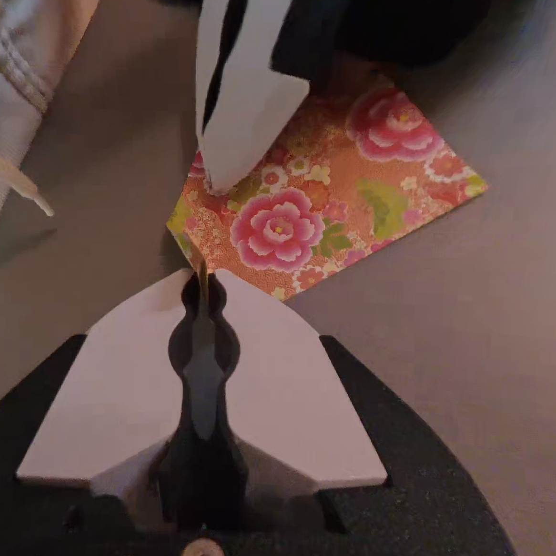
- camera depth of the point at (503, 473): 11.6 cm
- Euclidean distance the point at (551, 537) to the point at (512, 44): 15.2 cm
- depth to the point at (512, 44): 15.2 cm
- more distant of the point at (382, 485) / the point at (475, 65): The point at (475, 65)
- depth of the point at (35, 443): 6.0 cm
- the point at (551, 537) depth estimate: 11.0 cm
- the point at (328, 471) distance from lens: 6.6 cm
